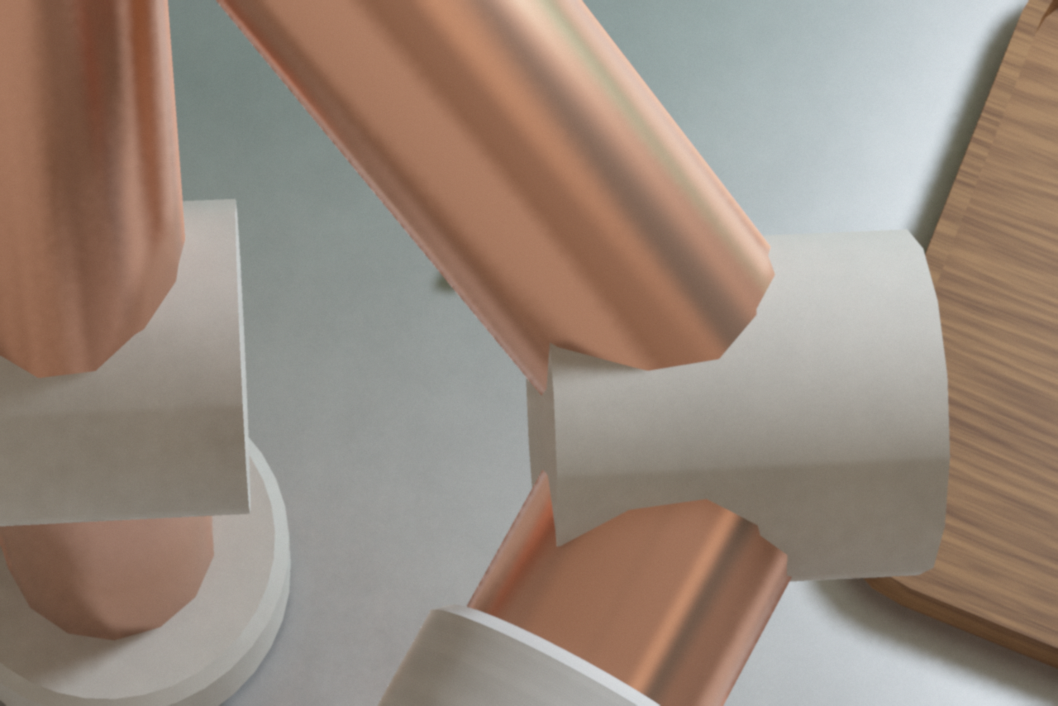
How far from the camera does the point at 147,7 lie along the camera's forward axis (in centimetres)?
69.5

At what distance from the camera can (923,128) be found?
1.02 m

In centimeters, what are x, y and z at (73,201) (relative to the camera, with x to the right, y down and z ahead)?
(-10.3, -3.4, 71.1)

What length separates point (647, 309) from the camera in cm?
67.0

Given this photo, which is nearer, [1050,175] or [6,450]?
[6,450]

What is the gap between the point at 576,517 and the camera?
2.227 ft

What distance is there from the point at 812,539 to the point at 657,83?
35.6 cm

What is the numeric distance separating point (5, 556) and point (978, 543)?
0.29 metres

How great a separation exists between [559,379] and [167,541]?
0.21 metres

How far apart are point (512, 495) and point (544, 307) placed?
299mm

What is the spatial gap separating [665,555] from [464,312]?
319mm

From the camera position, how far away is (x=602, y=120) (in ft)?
2.17

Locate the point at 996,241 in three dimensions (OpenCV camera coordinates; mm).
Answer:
(149, -35, 1002)

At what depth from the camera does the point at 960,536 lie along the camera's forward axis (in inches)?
37.97

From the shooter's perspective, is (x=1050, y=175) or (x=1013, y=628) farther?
(x=1050, y=175)

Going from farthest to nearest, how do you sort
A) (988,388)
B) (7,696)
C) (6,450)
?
(988,388) → (7,696) → (6,450)

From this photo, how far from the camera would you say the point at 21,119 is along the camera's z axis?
69.3 cm

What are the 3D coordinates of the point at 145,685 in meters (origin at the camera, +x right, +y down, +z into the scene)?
(-0.110, 0.095, 0.900)

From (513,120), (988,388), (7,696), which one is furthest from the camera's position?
(988,388)

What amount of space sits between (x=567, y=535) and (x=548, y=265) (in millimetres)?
60

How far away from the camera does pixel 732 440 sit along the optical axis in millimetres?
676

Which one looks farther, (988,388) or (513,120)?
(988,388)

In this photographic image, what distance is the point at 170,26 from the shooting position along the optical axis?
1.02m
